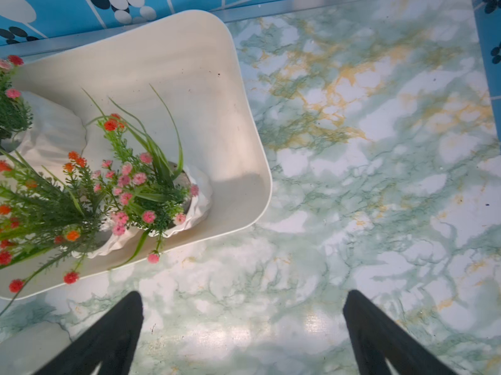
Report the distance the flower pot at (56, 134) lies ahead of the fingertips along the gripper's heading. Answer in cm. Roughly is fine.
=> 21 cm.
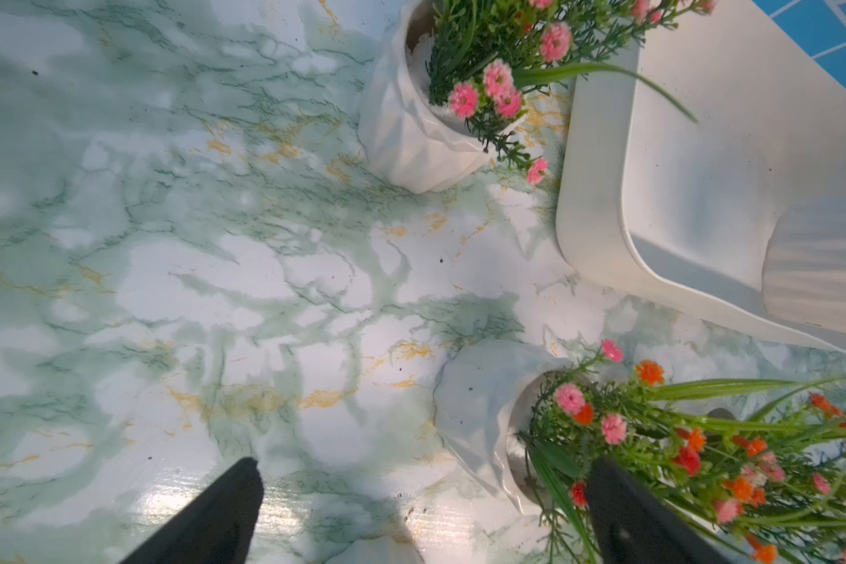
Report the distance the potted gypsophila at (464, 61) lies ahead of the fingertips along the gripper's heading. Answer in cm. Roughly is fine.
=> 11 cm.
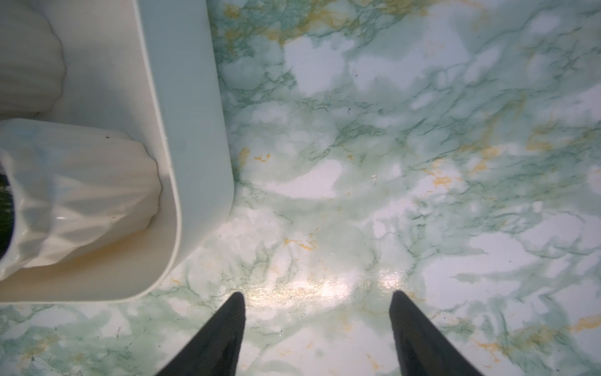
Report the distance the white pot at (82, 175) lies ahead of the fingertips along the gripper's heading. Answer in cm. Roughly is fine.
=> 5 cm.
